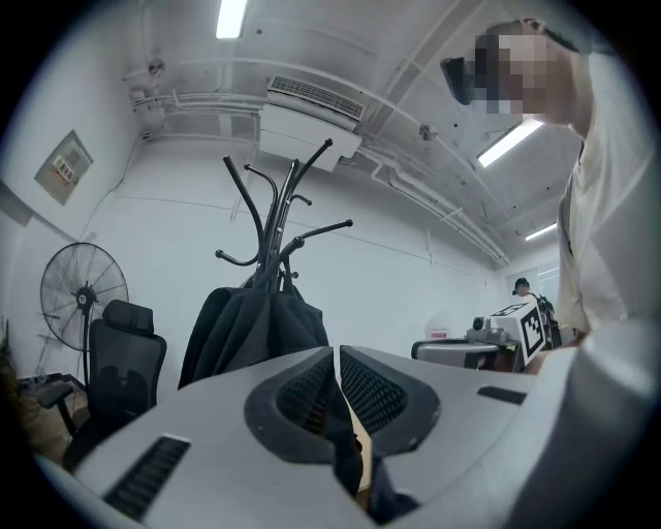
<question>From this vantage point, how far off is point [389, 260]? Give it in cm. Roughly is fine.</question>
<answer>About 179 centimeters.</answer>
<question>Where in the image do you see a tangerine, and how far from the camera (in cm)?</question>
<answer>I can't spot any tangerine.</answer>
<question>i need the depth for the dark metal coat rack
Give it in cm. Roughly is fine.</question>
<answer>It's roughly 37 centimeters from the lens.</answer>
